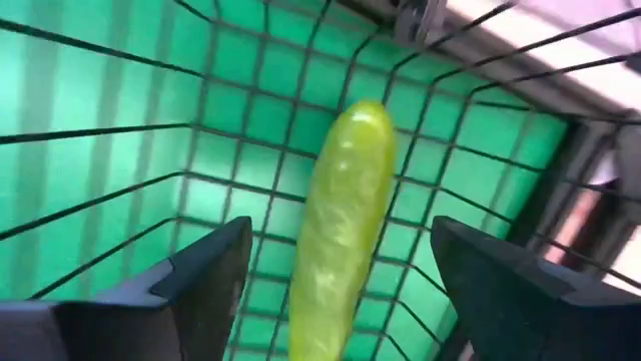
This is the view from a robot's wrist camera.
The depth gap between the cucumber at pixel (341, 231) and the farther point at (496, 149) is 0.058 m.
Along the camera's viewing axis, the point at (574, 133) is 0.235 m out.
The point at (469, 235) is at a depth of 0.089 m.
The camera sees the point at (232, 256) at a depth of 0.086 m.
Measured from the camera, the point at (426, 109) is 0.217 m away.
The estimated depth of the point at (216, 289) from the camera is 0.077 m.
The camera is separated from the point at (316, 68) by 0.202 m.
